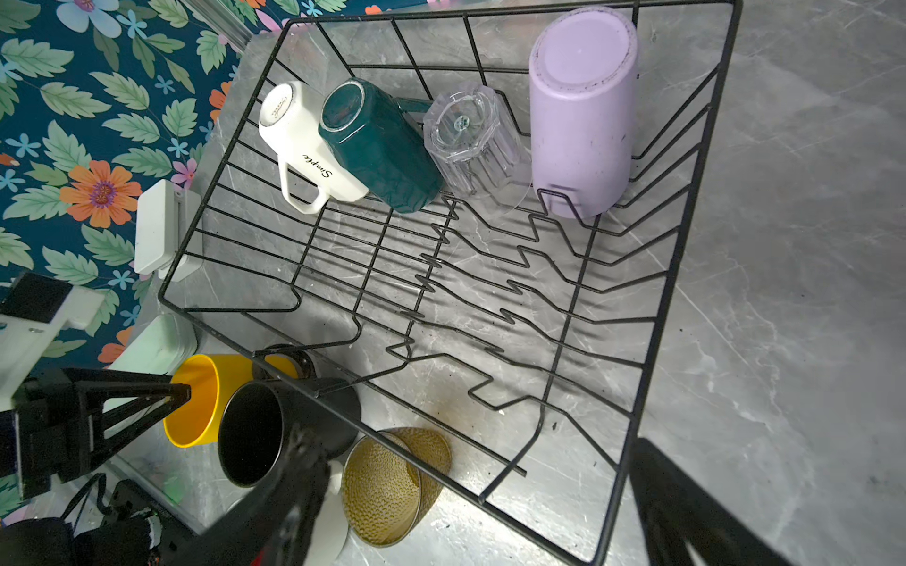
<question>Which side of the lilac tumbler would I tap, right or left as seen in the image, to move it closer to the yellow mug at 205,378?</question>
<answer>Right.</answer>
<question>Consider two statements: the green mug at 369,134 is to the right of the lilac tumbler, and the green mug at 369,134 is to the left of the lilac tumbler. Which statement fails, the second claim or the first claim?</question>
<answer>The first claim.</answer>
<question>With image x growing to the right, if the target is the yellow mug at 205,378 and the gripper is at the green mug at 369,134, is the error (target x minus gripper x) positive or negative?</question>
<answer>Negative.</answer>
<question>Would the green mug at 369,134 need a longer hook than the lilac tumbler to pull it in to the camera?</question>
<answer>Yes.</answer>
<question>If the gripper's shell got scuffed by the black mug at 265,405, which side, left or right in the camera's view, would the scuff most likely be on?</question>
<answer>Left.</answer>
